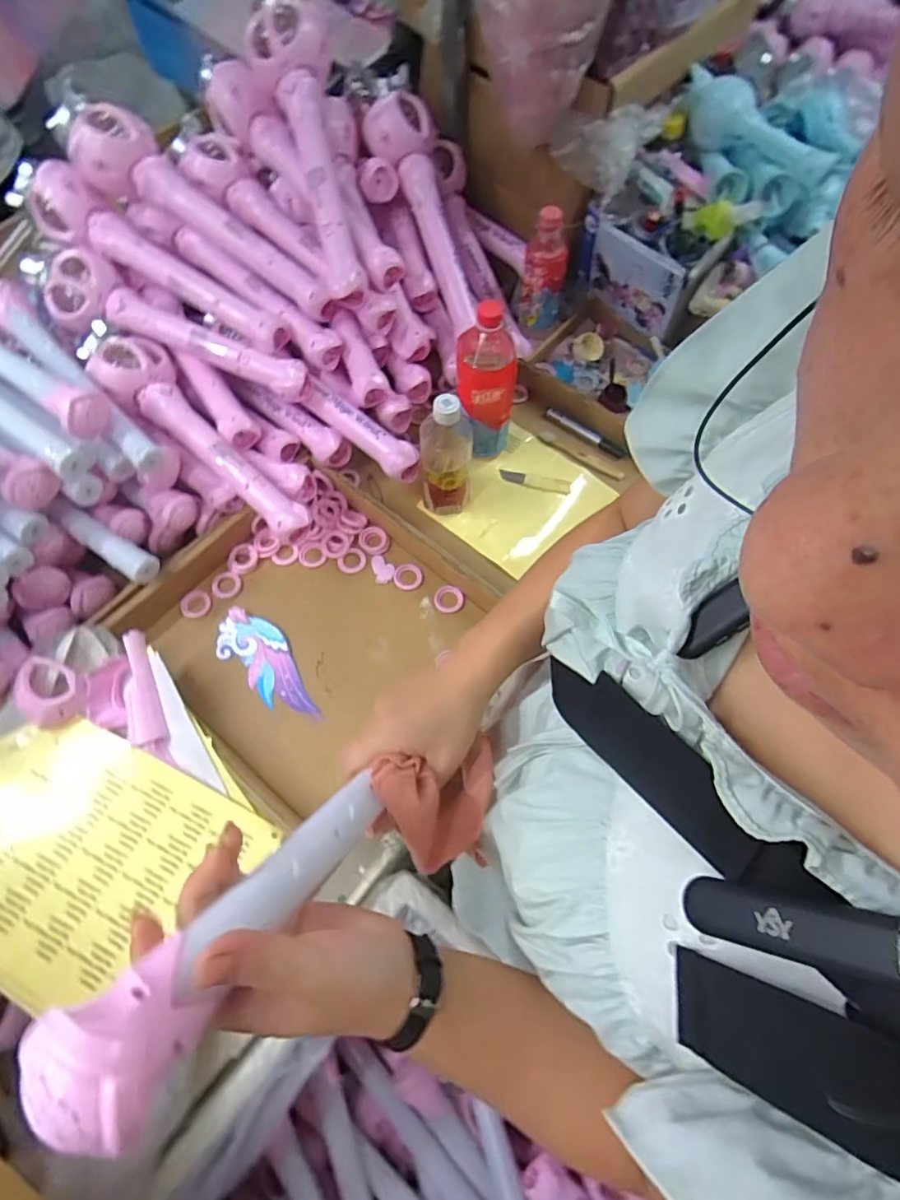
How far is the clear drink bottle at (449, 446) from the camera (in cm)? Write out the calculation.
Endpoints: (446, 393), (446, 514)
Actual size ≈ 15.6 cm
Size in pixels = 514 - 393 = 121 px
Focal length ≈ 560 px
Depth = focal length * actual size / size in pixels = 560 * 15.6 / 121 = 72.2 cm
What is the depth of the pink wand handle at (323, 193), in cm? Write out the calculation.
Endpoints: (291, 70), (356, 296)
Actual size ≈ 29.0 cm
Size in pixels = sqrt((356 - 291)^2 + (296 - 70)^2) = 235 px
Depth = focal length * actual size / size in pixels = 560 * 29.0 / 235 = 69.1 cm
